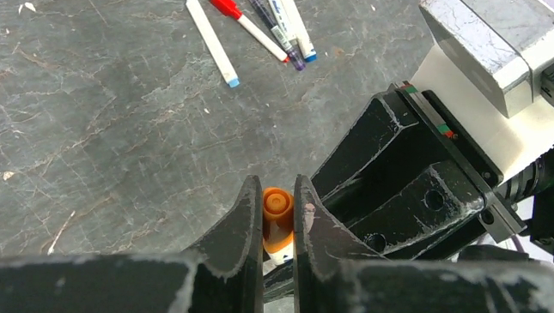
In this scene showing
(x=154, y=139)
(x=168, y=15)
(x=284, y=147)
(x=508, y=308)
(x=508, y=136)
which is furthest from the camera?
(x=284, y=147)

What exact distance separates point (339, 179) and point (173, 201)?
194mm

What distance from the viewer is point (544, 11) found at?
9.8cm

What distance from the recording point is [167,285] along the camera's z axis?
1.30 inches

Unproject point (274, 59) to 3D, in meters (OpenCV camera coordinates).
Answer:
(-0.003, -0.109, 0.411)

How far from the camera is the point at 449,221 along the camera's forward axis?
5.30 inches

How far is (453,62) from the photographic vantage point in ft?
0.476

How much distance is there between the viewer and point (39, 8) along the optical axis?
0.282 metres

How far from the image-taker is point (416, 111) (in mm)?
151

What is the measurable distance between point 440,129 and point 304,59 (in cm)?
30.8

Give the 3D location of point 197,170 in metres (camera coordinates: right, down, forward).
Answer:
(-0.072, 0.012, 0.340)

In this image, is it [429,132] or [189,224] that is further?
[189,224]

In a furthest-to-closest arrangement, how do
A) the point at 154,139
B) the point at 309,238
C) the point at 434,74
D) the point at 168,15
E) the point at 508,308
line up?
the point at 168,15 → the point at 154,139 → the point at 434,74 → the point at 309,238 → the point at 508,308

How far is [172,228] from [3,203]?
4.69 inches

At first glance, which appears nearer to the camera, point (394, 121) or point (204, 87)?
point (394, 121)

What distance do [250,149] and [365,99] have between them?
201mm

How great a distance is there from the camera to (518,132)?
0.132 meters

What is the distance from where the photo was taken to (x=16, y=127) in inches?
10.40

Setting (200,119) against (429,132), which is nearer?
(429,132)

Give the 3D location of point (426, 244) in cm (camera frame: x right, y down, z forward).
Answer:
(6.1, 3.6, 15.2)

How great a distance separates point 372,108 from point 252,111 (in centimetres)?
23.9

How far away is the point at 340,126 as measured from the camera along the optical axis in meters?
0.458

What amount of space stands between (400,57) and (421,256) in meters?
0.458
